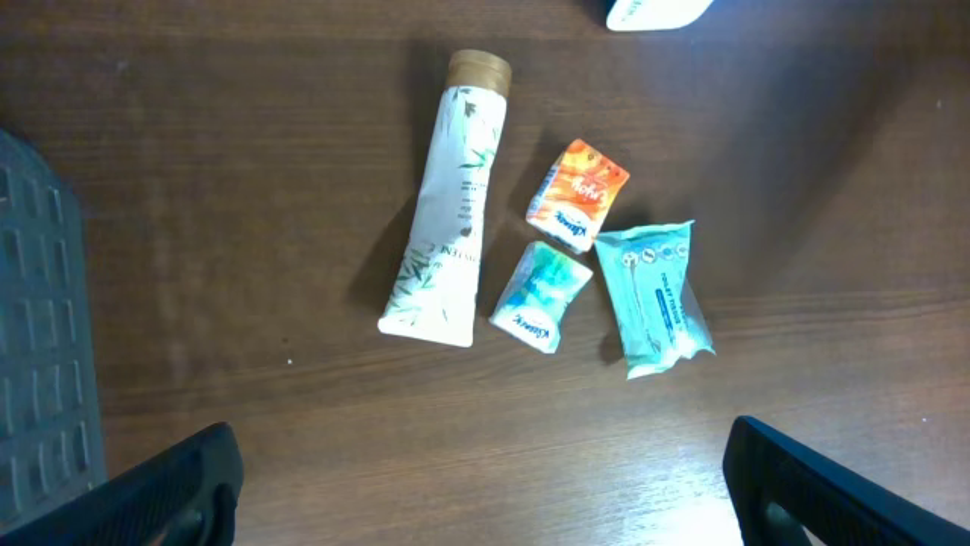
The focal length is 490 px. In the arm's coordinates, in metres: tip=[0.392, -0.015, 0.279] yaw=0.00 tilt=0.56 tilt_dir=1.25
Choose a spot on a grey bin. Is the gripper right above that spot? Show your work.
Grey bin: at (52, 449)
Spot straight below the gripper: (410, 345)
Error right in the picture ≈ -0.194 m
Error up in the picture ≈ -0.051 m
Picture right, in the arm's axes = (cos(yaw), sin(yaw)) = (cos(0.00), sin(0.00)) = (1.000, 0.000)
Picture up, in the arm's axes = (-sin(yaw), cos(yaw)) = (0.000, 1.000)
Move = error right · picture right + error up · picture up = -0.194 · (1.000, 0.000) + (-0.051) · (0.000, 1.000) = (-0.194, -0.051) m
Target = tip + move = (0.392, -0.015) + (-0.194, -0.051) = (0.198, -0.066) m
Length of the move = √((-0.194)² + (-0.051)²) = 0.201 m
Lined up (within 0.02 m)? 0.201 ≥ 0.02, so no
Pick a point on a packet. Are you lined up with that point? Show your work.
Packet: at (550, 278)
Spot straight below the gripper: (410, 345)
Error right in the picture ≈ 0.100 m
Error up in the picture ≈ 0.052 m
Picture right, in the arm's axes = (cos(yaw), sin(yaw)) = (cos(0.00), sin(0.00)) = (1.000, 0.000)
Picture up, in the arm's axes = (-sin(yaw), cos(yaw)) = (0.000, 1.000)
Move = error right · picture right + error up · picture up = 0.100 · (1.000, 0.000) + 0.052 · (0.000, 1.000) = (0.100, 0.052) m
Target = tip + move = (0.392, -0.015) + (0.100, 0.052) = (0.492, 0.037) m
Length of the move = √(0.100² + 0.052²) = 0.113 m
Lined up (within 0.02 m)? 0.113 ≥ 0.02, so no
